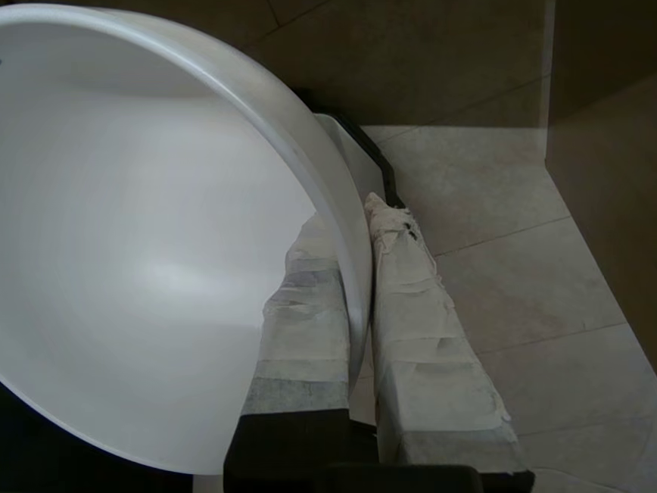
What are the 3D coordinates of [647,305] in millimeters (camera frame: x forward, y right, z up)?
(522, 339, -63)

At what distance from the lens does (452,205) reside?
1.20 m

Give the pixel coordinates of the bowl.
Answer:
(79, 222)

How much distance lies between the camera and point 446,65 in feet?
3.47

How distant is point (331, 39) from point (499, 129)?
426 mm

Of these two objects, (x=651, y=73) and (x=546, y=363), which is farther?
(x=546, y=363)

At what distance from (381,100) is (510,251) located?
490 millimetres

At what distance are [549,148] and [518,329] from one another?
0.53m

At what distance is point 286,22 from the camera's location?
1083mm

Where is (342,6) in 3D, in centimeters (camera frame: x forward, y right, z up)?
(104.7, 3.0, 51.7)

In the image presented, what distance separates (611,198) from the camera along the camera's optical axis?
0.64 meters

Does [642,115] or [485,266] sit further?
[485,266]

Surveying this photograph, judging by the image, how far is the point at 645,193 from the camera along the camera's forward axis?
527 mm

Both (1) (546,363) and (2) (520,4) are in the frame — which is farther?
(1) (546,363)

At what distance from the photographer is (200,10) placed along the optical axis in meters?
1.10

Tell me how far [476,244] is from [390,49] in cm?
51.2

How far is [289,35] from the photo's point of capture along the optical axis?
1094mm

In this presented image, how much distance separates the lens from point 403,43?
1055mm
